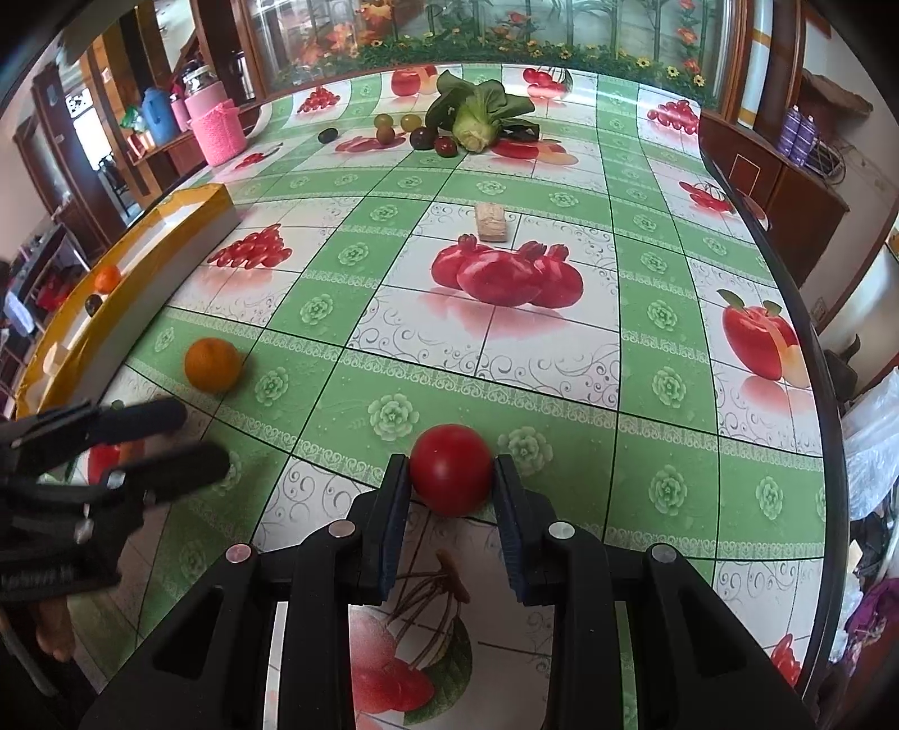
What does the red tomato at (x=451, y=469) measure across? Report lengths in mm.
27 mm.
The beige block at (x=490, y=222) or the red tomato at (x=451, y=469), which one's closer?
The red tomato.
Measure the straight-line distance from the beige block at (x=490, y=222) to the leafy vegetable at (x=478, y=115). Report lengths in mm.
179 mm.
